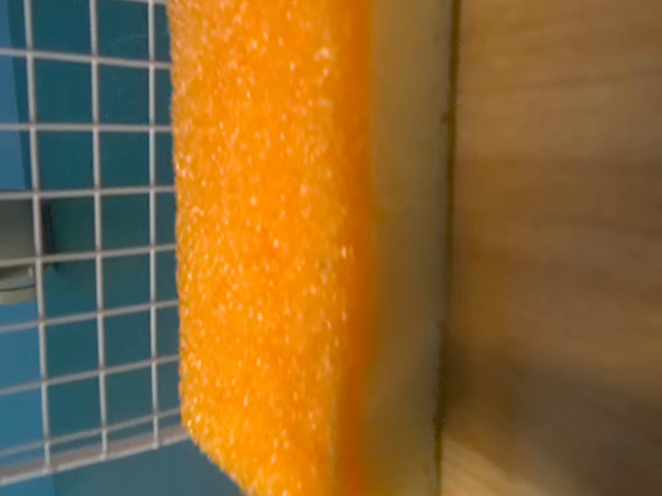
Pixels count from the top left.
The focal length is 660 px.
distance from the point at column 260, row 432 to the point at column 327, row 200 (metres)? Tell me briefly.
Straight-line distance, the point at column 260, row 432 to the point at column 327, row 200: 0.047 metres.
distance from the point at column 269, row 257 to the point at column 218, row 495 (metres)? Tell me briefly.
Straight-line distance, the point at column 269, row 257 to the point at column 218, row 495: 0.147 metres.
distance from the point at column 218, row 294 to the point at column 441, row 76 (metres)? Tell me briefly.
Straight-line distance, the point at column 218, row 294 to the point at column 441, row 76: 0.060 metres.
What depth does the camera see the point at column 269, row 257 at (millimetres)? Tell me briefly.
The point at column 269, row 257 is at a depth of 113 millimetres.
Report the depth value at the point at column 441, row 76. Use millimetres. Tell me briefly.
The point at column 441, row 76 has a depth from the camera of 100 millimetres.
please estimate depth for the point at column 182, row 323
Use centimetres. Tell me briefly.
Along the camera's viewing axis, the point at column 182, row 323 is 14.9 centimetres out.
